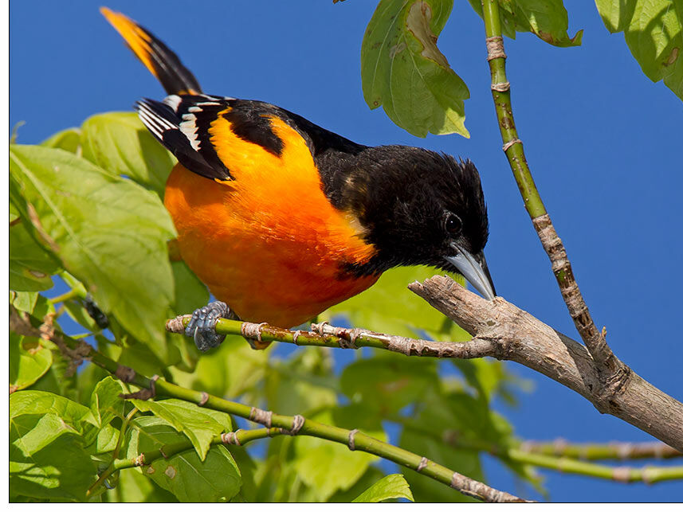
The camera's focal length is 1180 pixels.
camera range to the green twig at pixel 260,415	37 cm.
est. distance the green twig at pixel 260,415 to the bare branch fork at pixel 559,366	10 cm.
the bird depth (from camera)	43 cm.
